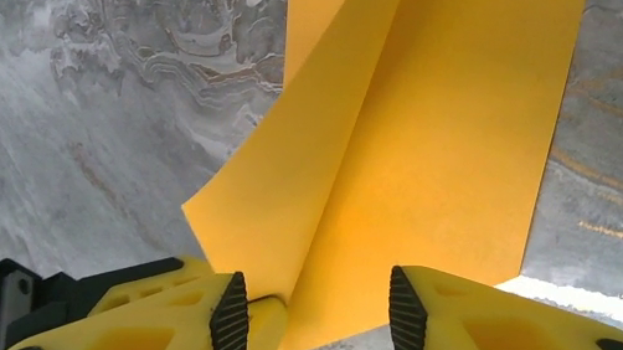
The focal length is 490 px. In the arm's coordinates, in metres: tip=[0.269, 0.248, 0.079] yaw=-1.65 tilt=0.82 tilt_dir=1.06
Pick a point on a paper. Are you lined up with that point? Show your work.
Paper: pixel (400, 148)
Spot straight below the gripper: (469, 209)
Gap right in the picture ≈ -0.021 m
Gap up in the picture ≈ 0.015 m
Picture right, in the arm's axes = (cos(yaw), sin(yaw)) = (cos(-1.65), sin(-1.65)) = (-0.079, -0.997)
Picture up, in the arm's axes = (-sin(yaw), cos(yaw)) = (0.997, -0.079)
Move = gap right × picture right + gap up × picture up = -0.021 × (-0.079, -0.997) + 0.015 × (0.997, -0.079) = (0.017, 0.020) m
Target = tip + move = (0.269, 0.248) + (0.017, 0.020) = (0.286, 0.268) m
Distance to move = √(0.017² + 0.020²) = 0.026 m
Lined up (within 0.02 m)? 0.026 ≥ 0.02, so no
